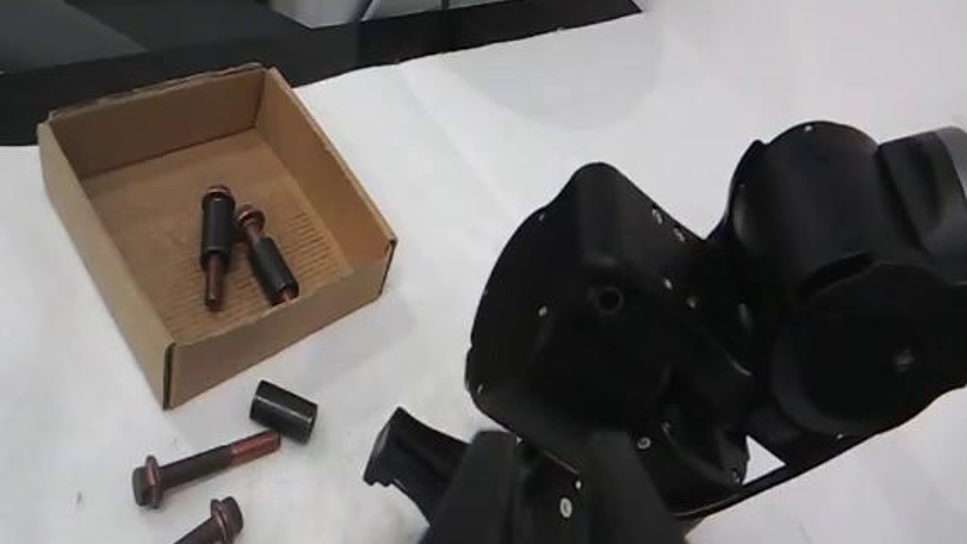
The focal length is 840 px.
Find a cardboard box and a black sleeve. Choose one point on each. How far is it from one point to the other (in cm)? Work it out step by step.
Cardboard box: pixel (349, 223), depth ≈ 49.5 cm
Black sleeve: pixel (284, 413), depth ≈ 40.3 cm
Difference in the image plane ≈ 9.4 cm
Depth difference = 49.5 - 40.3 = 9.2 cm
Distance = sqrt(difference in the image plane^2 + depth difference^2) = sqrt(9.4^2 + 9.2^2) = 13.2 cm
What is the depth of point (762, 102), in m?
0.764
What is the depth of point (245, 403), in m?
0.417
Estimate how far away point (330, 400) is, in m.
0.433
